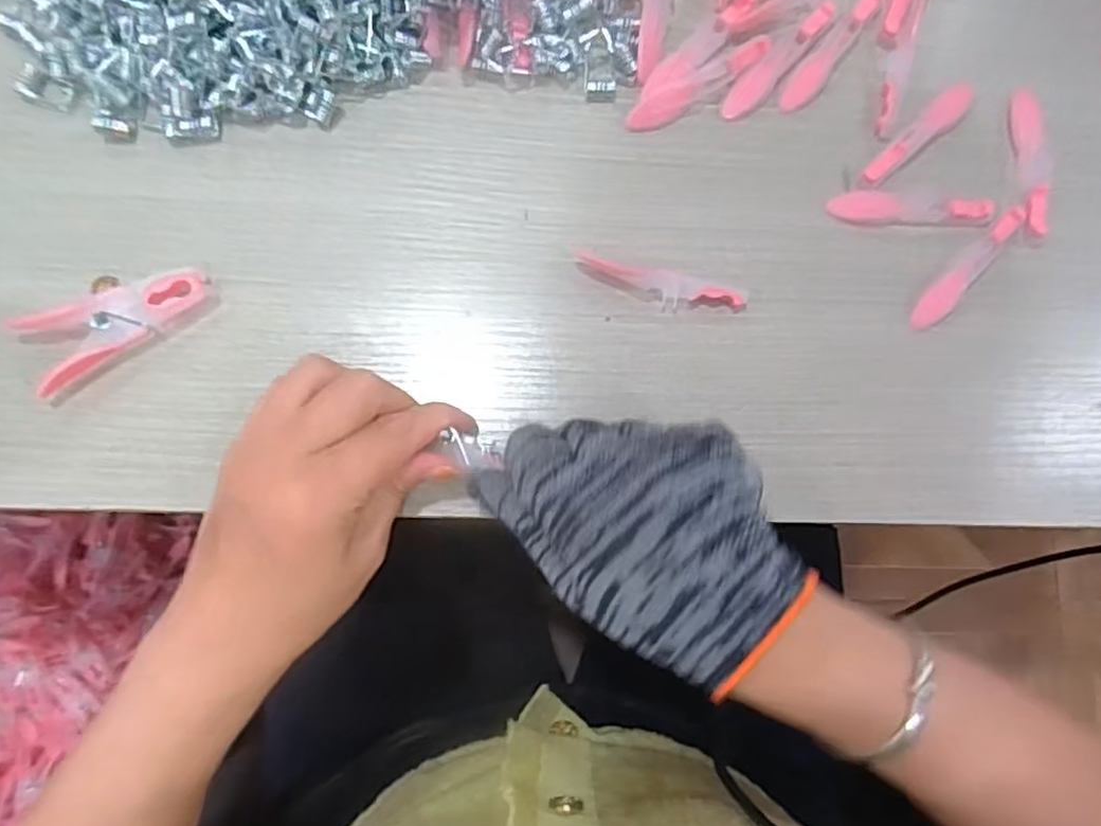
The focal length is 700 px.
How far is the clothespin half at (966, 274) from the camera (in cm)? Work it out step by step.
Edge pixels: (1025, 213), (911, 328)
Physical size ≈ 7.7 cm
Apparent size = √((1025 - 911)² + (328 - 213)²) = 162 px
Depth = focal length · physical size / apparent size = 700 · 7.7 / 162 = 33.3 cm
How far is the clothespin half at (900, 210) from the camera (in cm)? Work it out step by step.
Edge pixels: (825, 207), (995, 208)
Physical size ≈ 8.1 cm
Apparent size = √((995 - 825)² + (208 - 207)²) = 170 px
Depth = focal length · physical size / apparent size = 700 · 8.1 / 170 = 33.4 cm
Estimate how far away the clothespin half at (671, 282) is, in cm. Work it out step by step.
Edge pixels: (575, 262), (744, 308)
Physical size ≈ 8.0 cm
Apparent size = √((744 - 575)² + (308 - 262)²) = 175 px
Depth = focal length · physical size / apparent size = 700 · 8.0 / 175 = 32.0 cm
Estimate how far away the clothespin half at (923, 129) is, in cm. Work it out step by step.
Edge pixels: (868, 186), (970, 87)
Physical size ≈ 6.8 cm
Apparent size = √((970 - 868)² + (186 - 87)²) = 142 px
Depth = focal length · physical size / apparent size = 700 · 6.8 / 142 = 33.5 cm
